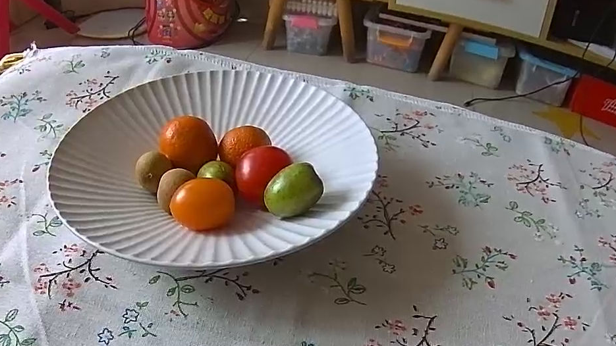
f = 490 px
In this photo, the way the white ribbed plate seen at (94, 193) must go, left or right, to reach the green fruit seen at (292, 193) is right.
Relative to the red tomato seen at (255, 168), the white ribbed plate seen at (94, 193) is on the left in the image.
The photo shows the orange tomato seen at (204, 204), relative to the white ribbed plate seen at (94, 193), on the right.
